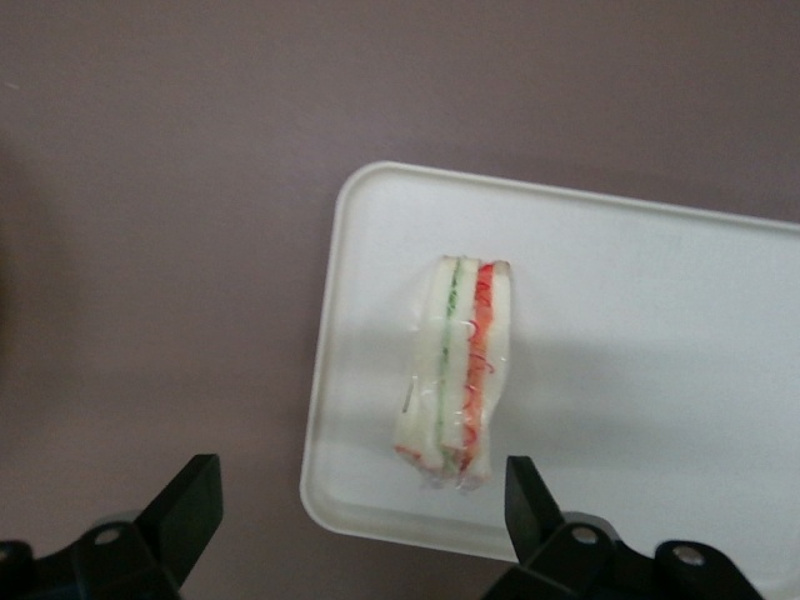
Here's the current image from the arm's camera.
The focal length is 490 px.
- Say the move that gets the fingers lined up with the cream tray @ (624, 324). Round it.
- right by 16 centimetres / up by 1 centimetre
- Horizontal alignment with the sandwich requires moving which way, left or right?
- right
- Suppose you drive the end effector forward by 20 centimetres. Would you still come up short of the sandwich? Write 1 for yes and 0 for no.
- 0
